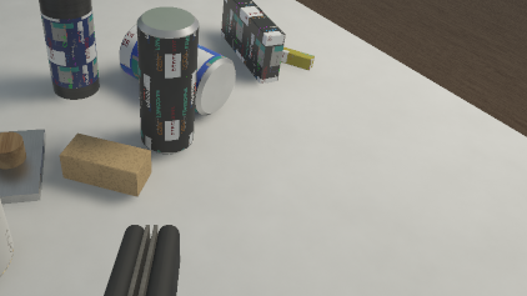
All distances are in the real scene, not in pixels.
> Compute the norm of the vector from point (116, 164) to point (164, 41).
11.3 centimeters
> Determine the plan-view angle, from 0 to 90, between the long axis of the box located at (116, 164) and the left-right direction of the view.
12 deg
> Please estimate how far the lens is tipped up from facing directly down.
50 deg
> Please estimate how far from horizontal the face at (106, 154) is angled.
0 deg
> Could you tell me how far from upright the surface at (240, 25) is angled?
0 deg
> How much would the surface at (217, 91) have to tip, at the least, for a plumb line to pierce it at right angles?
90 deg
